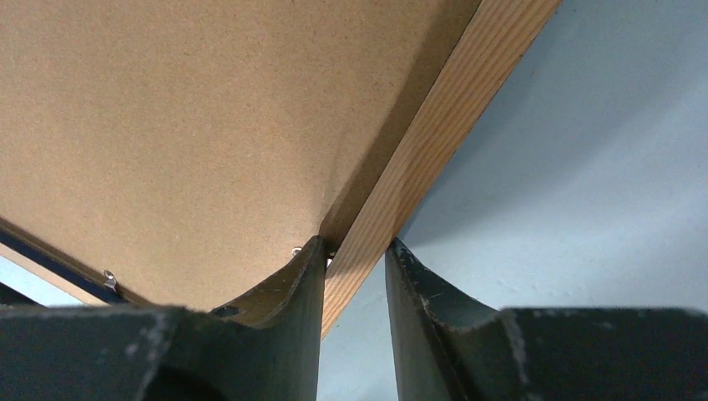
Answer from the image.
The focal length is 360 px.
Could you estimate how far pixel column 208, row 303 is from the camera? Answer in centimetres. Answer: 19.9 centimetres.
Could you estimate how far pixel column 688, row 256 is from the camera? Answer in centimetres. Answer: 11.6 centimetres.
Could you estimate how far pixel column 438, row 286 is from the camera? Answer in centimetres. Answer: 9.1 centimetres.
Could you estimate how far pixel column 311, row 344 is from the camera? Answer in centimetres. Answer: 9.2 centimetres.
